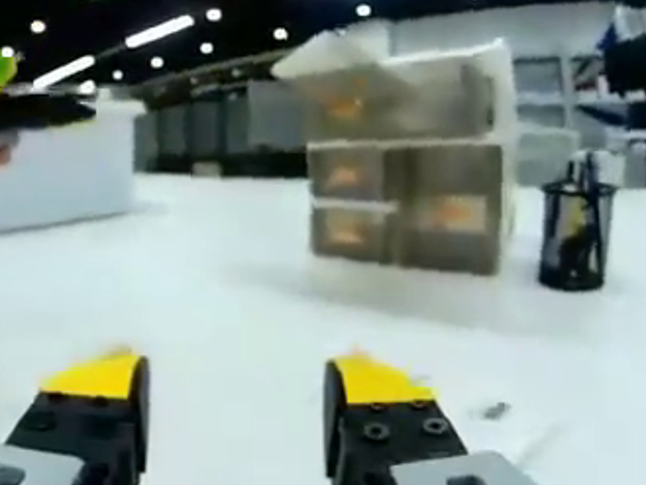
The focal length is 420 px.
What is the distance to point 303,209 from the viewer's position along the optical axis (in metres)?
0.890

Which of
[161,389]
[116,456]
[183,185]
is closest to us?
[116,456]

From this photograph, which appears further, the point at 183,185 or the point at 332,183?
the point at 183,185

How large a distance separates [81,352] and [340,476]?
26.5cm

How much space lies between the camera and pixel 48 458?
0.055 m

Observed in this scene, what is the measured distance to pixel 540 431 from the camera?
191 millimetres

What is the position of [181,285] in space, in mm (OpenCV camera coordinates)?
(-148, 49, 425)

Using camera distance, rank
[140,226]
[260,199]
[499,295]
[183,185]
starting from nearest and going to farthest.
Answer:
[499,295]
[140,226]
[260,199]
[183,185]

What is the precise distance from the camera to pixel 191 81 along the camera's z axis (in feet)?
18.441

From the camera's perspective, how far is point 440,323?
0.338 metres

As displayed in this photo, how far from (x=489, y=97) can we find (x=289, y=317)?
0.276 m

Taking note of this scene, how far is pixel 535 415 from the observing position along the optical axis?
0.205m

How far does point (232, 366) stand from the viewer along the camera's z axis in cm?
27.5

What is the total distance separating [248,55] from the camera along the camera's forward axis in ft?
17.431

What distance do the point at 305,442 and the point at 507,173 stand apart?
12.53 inches

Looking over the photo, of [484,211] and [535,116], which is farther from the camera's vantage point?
[535,116]

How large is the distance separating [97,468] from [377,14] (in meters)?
5.707

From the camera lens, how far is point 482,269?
1.370ft

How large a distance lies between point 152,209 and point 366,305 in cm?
71.2

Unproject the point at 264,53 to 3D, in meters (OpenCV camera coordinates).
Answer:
(-0.758, -2.571, 5.236)

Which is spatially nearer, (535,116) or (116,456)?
(116,456)

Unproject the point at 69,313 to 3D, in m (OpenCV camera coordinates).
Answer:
(-0.228, 0.075, 0.331)

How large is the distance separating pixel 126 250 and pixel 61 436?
1.790 feet
